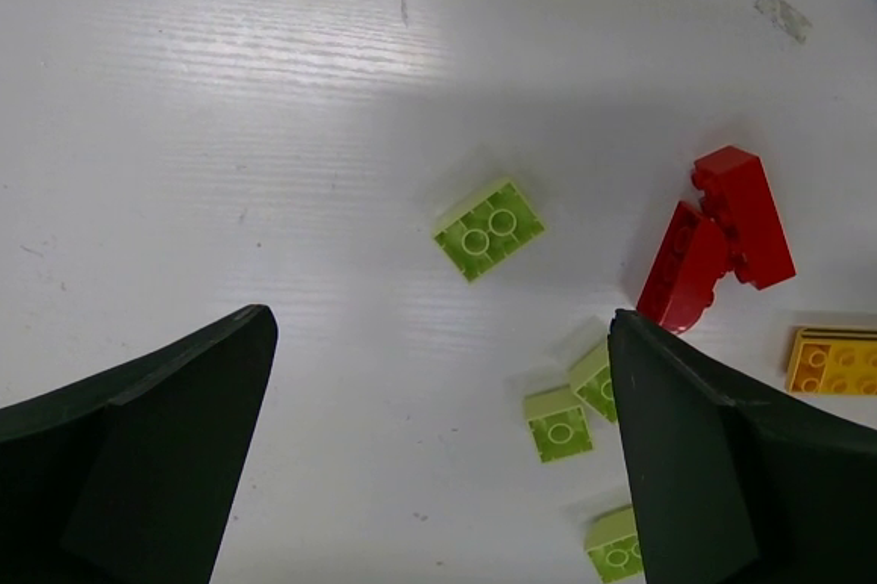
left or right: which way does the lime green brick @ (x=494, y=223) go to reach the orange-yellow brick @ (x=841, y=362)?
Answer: right
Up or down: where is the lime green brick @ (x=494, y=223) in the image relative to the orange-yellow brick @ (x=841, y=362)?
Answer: up
